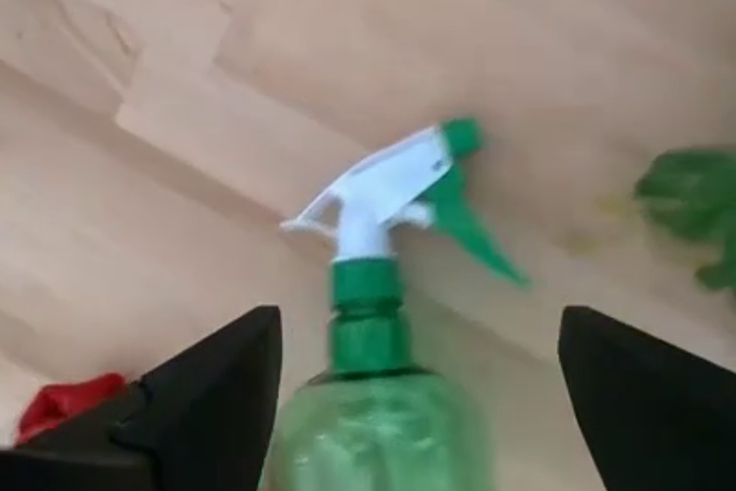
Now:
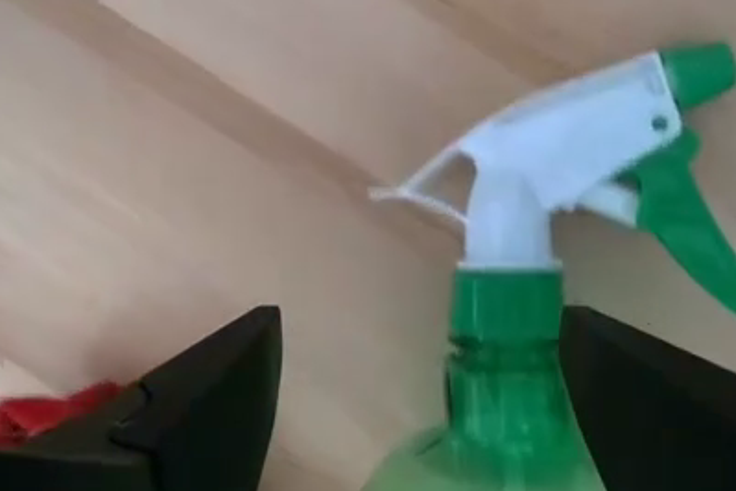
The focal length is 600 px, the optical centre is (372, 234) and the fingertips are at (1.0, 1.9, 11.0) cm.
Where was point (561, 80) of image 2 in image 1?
[385, 146]
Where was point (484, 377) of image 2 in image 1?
[352, 323]
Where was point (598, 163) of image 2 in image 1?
[408, 191]
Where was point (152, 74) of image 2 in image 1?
[147, 165]
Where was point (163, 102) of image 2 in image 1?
[153, 182]
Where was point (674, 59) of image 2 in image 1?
[445, 129]
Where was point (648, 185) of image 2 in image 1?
[437, 201]
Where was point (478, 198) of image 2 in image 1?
[344, 219]
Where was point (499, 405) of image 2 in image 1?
[361, 337]
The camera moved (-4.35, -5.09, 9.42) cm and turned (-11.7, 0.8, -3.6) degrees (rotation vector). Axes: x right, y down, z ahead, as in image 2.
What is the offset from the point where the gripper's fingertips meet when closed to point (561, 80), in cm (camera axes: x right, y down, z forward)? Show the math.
Match in image 1: (385, 146)
Lens distortion: small
Without the rotation = (385, 146) rotated by (11.7, -0.8, 3.6) degrees = (387, 16)
Disparity in x = 387 - 561 = -174 px
Pixels from centre = 387 - 372 = 15 px
Depth = (focal length * move right - pixels from centre * move ahead) / disparity = (600 * (-4.35) - 15 * 9.42) / (-174) = (-2610 - 141.3) / (-174) = -2751.3 / (-174) = 15.8 cm
Right of the camera = (x - centre x) * depth / focal length = (561 - 372) * 15.8 / 600 = 5.0 cm
Down from the camera = (y - centre y) * depth / focal length = (80 - 234) * 15.8 / 600 = -4.1 cm
From the fingertips = (right, down, depth) - fingertips = (5.0, -4.1, 15.8) - (1.0, 1.9, 11.0) = (4.0, -6.0, 4.8) cm
Is that point where the fingertips would close? no
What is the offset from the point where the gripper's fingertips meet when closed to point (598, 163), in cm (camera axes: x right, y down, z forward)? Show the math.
Match in image 1: (408, 191)
Lens distortion: small
Without the rotation = (408, 191) rotated by (11.7, -0.8, 3.6) degrees = (407, 67)
Disparity in x = 407 - 598 = -191 px
Pixels from centre = 407 - 372 = 35 px
Depth = (focal length * move right - pixels from centre * move ahead) / disparity = (600 * (-4.35) - 35 * 9.42) / (-191) = (-2610 - 329.7) / (-191) = -2939.7 / (-191) = 15.4 cm
Right of the camera = (x - centre x) * depth / focal length = (598 - 372) * 15.4 / 600 = 5.8 cm
Down from the camera = (y - centre y) * depth / focal length = (163 - 234) * 15.4 / 600 = -1.8 cm
From the fingertips = (right, down, depth) - fingertips = (5.8, -1.8, 15.4) - (1.0, 1.9, 11.0) = (4.8, -3.7, 4.4) cm
Is that point where the fingertips would close? no
